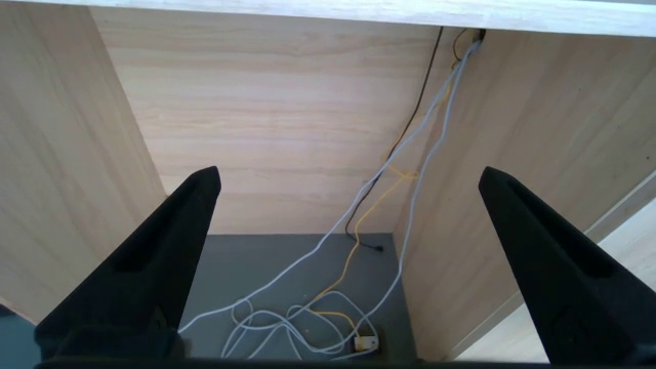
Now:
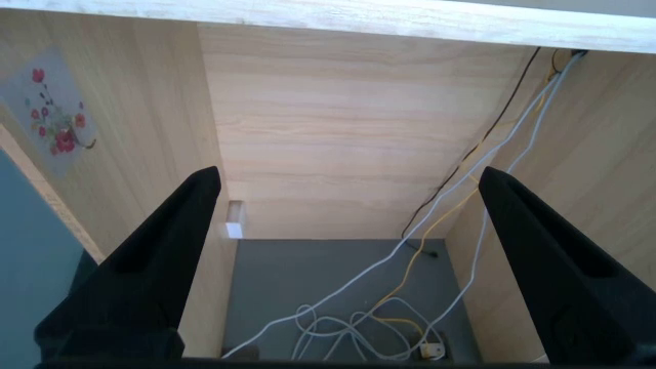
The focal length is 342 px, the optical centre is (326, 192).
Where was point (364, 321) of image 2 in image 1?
[300, 314]
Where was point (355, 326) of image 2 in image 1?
[290, 319]
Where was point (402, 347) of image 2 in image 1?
[335, 340]
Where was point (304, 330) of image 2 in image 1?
[239, 323]
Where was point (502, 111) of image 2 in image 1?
[419, 101]
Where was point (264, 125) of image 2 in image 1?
[183, 118]
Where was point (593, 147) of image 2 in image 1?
[488, 133]
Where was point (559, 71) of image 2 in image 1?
[460, 59]
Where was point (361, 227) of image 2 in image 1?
[304, 221]
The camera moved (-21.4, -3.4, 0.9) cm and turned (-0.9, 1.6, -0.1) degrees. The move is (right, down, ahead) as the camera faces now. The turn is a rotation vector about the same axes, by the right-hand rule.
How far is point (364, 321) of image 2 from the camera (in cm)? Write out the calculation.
In image 1: (300, 314)
Lens distortion: small
With the camera's turn undone = (300, 314) rotated by (0.9, -1.6, 0.1) degrees = (290, 308)
Shift in x = 290 − 364 = -74 px
Pixels from centre = 290 − 326 = -36 px
Depth = (focal length × move right − pixels from centre × move ahead) ÷ shift = (342 × (-21.4) − (-36) × 0.9) ÷ (-74) = (-7318.8 − (-32.4)) ÷ (-74) = -7286.4 ÷ (-74) = 98.5 cm
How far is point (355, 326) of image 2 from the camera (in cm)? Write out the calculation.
In image 1: (290, 319)
Lens distortion: small
With the camera's turn undone = (290, 319) rotated by (0.9, -1.6, 0.1) degrees = (280, 313)
Shift in x = 280 − 355 = -75 px
Pixels from centre = 280 − 326 = -46 px
Depth = (focal length × move right − pixels from centre × move ahead) ÷ shift = (342 × (-21.4) − (-46) × 0.9) ÷ (-75) = (-7318.8 − (-41.4)) ÷ (-75) = -7277.4 ÷ (-75) = 97.0 cm
